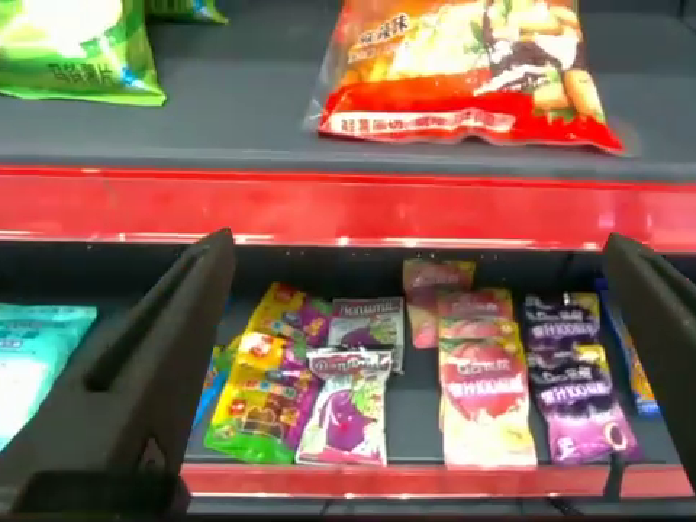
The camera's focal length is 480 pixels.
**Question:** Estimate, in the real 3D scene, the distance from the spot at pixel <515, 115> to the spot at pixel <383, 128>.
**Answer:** 8 centimeters.

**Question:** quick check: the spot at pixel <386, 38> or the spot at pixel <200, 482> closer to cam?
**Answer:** The spot at pixel <386, 38>.

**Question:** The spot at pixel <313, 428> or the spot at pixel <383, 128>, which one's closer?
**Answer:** The spot at pixel <383, 128>.

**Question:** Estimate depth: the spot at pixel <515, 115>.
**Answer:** 27 centimeters.

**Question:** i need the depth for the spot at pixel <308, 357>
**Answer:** 63 centimeters.

